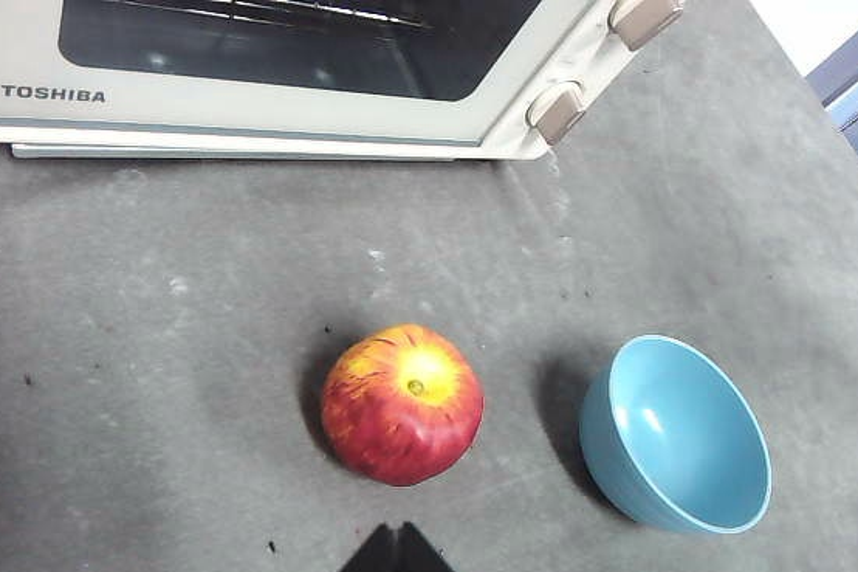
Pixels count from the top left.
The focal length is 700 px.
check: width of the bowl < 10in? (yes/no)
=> yes
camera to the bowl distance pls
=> around 18.2in
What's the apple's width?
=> around 3.0in
